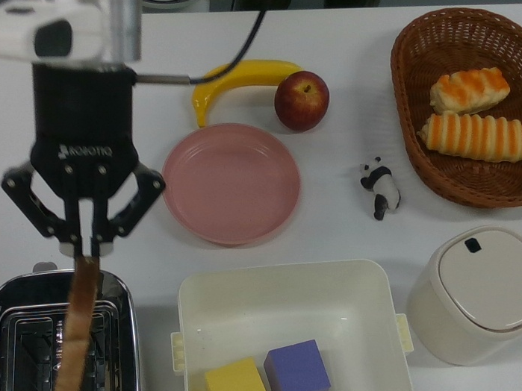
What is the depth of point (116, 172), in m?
0.528
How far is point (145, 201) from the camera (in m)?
0.541
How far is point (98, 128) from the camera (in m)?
0.488
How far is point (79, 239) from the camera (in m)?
0.541
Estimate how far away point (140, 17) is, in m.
0.483
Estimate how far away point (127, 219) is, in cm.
54.3
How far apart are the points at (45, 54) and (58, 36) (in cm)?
1.6
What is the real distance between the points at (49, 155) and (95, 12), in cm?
11.8
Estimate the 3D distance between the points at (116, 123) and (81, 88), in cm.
3.7
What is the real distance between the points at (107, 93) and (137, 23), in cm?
5.5
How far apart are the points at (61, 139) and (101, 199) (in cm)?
6.0
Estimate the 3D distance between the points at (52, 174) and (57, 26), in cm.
12.4
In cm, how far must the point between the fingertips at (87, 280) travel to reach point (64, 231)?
5.0
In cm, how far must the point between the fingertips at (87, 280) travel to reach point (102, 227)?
5.4
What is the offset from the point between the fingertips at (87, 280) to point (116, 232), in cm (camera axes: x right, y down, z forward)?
2.9, -4.0, -2.3
